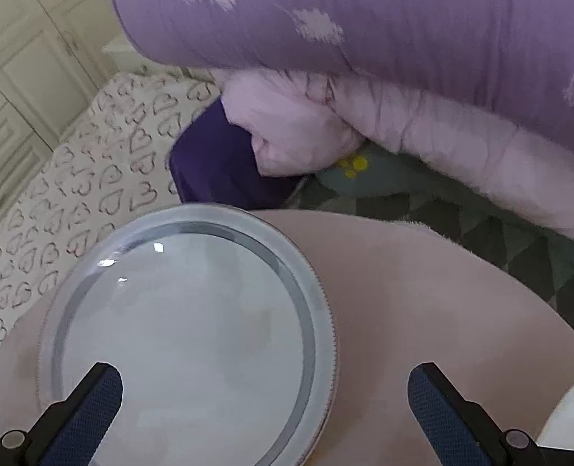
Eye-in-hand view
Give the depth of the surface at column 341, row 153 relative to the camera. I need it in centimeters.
Measured from the camera, the surface at column 341, row 153 is 51.4 cm away.
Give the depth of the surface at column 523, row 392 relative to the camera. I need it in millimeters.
The surface at column 523, row 392 lies at roughly 154 mm from the camera.
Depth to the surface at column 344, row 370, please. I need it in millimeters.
Relative to the camera, the surface at column 344, row 370 sits at a depth of 184 mm.
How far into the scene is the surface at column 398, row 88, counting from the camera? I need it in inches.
The surface at column 398, row 88 appears at a camera distance of 15.8 in.
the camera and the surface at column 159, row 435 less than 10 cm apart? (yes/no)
no
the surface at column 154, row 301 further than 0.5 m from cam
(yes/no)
no
